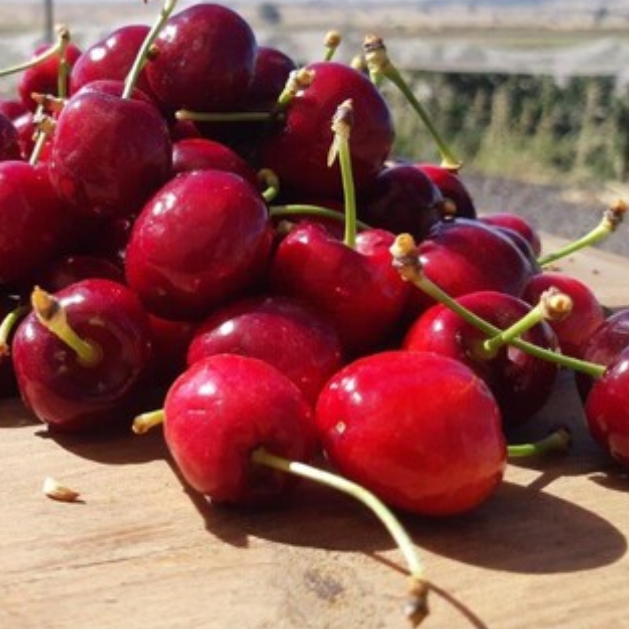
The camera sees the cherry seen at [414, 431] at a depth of 0.257 m.
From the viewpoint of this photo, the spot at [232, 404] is 0.257 m away.
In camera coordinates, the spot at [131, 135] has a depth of 0.267 m.
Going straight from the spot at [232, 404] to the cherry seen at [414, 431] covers 0.027 m.
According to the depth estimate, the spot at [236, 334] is 0.263 m from the camera.
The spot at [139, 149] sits 0.267 m from the camera.
